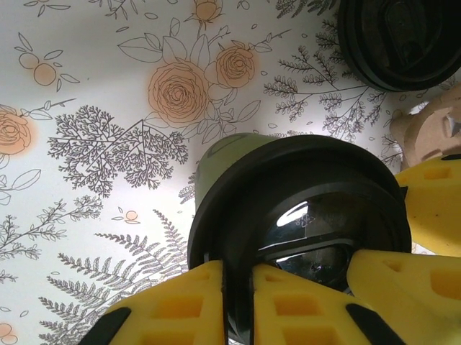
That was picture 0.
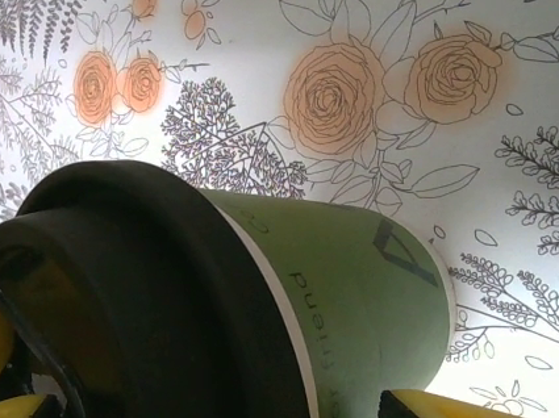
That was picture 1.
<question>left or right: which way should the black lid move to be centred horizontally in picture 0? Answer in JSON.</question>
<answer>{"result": "left"}</answer>
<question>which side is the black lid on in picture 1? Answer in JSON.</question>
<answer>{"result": "left"}</answer>
